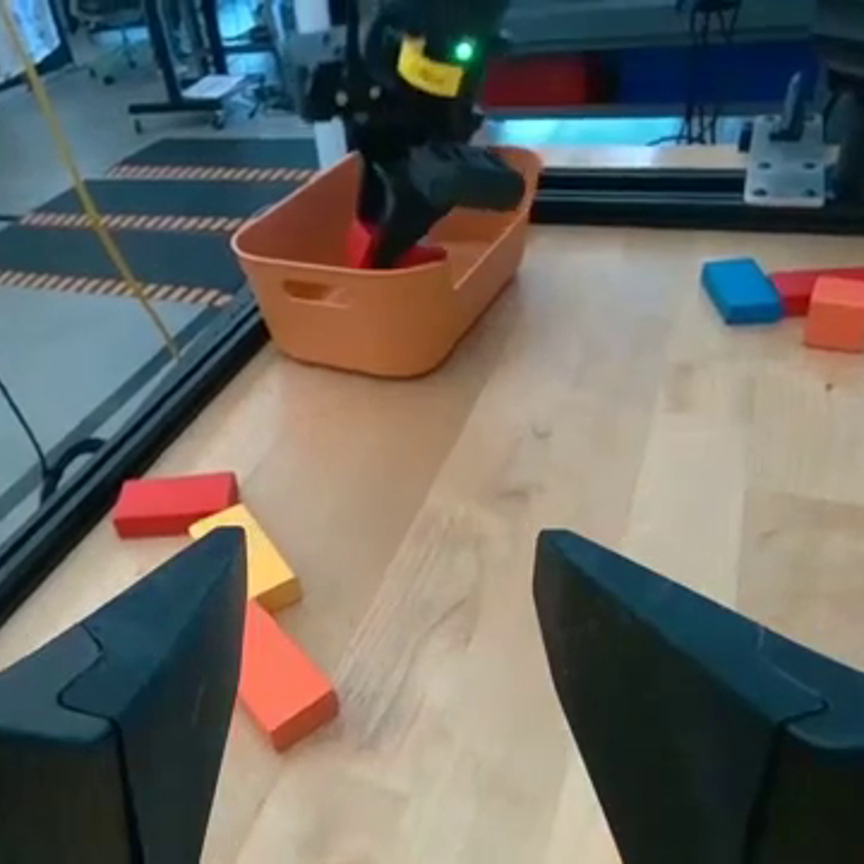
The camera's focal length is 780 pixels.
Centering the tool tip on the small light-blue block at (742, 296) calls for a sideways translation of 24.0 cm to the right.
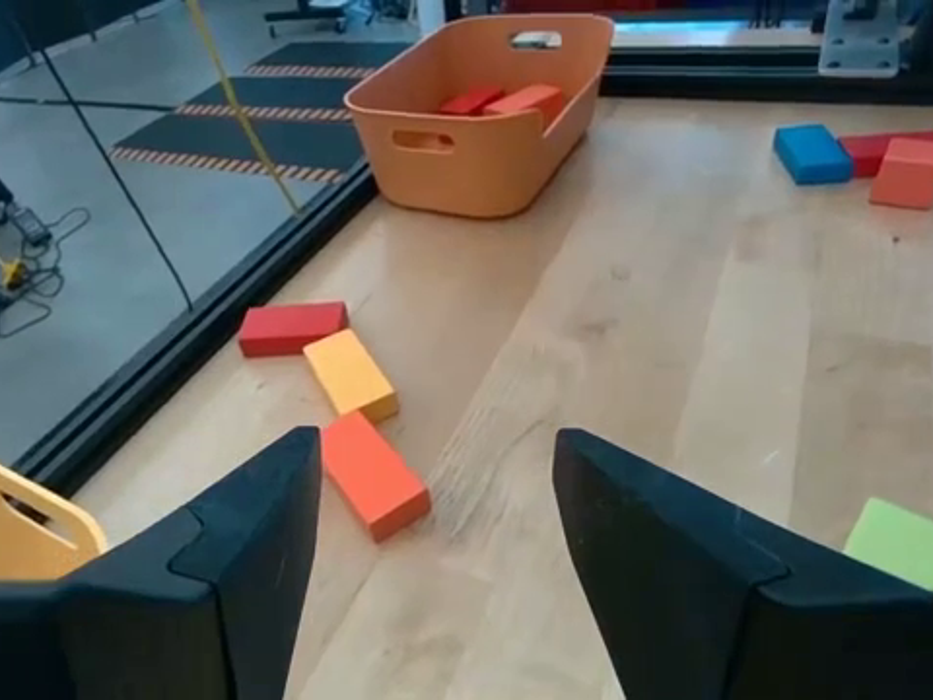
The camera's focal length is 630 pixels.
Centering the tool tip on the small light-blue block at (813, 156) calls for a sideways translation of 27.0 cm to the right.
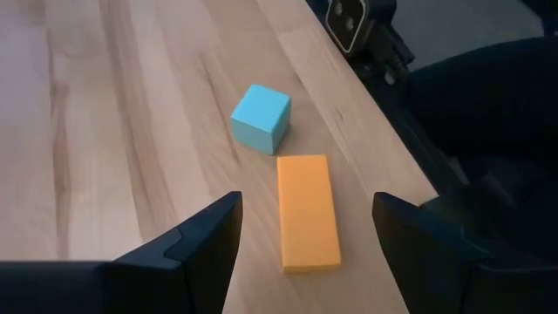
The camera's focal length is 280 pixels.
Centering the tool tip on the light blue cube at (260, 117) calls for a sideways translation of 2.3 cm to the left.
